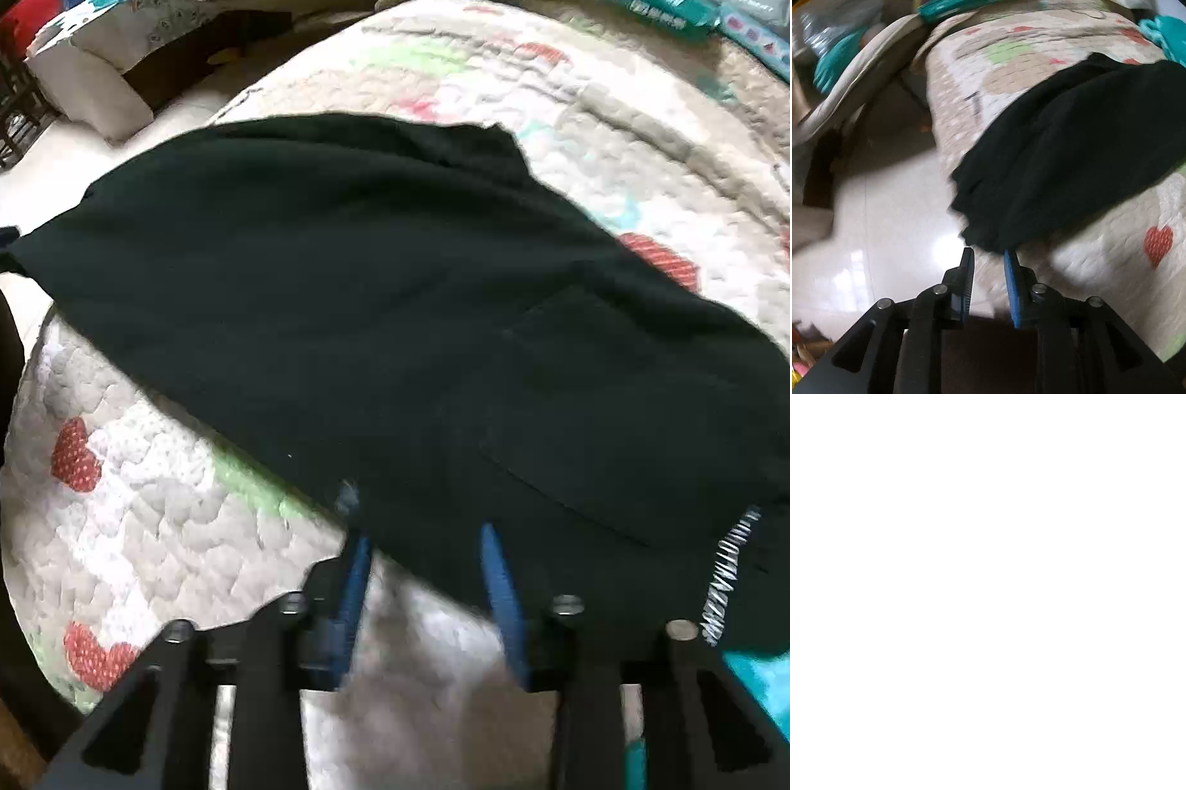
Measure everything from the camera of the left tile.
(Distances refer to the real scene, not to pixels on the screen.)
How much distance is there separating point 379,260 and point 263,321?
0.049 meters

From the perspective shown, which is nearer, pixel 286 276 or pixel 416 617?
pixel 416 617

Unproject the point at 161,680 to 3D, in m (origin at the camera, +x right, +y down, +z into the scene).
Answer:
(-0.044, 0.049, 0.047)

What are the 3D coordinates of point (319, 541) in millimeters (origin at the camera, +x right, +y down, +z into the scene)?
(-26, 49, 125)

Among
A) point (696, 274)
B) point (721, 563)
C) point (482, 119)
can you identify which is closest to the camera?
point (721, 563)

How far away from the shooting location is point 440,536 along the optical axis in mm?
114

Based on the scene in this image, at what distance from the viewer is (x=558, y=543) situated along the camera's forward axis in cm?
11.0

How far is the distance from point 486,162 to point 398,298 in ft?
0.294

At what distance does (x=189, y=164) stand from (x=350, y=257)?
129mm

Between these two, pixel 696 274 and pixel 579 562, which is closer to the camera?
pixel 579 562

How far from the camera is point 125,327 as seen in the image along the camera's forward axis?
0.475ft

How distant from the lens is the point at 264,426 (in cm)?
12.9

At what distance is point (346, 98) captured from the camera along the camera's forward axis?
186mm

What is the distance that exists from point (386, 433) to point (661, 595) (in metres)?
0.112

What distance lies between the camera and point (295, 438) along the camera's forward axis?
12.7 centimetres

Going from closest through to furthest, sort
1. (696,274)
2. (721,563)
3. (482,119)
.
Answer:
1. (721,563)
2. (696,274)
3. (482,119)

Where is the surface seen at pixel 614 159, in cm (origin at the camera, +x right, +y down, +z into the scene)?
(12.0, -13.8, 16.8)

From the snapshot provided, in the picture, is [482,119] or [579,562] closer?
[579,562]

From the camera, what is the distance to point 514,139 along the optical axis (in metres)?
0.171

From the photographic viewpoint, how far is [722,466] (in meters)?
0.105

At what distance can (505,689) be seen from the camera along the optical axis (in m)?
0.109

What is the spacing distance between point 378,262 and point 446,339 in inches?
1.61

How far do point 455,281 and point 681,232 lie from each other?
13.8cm
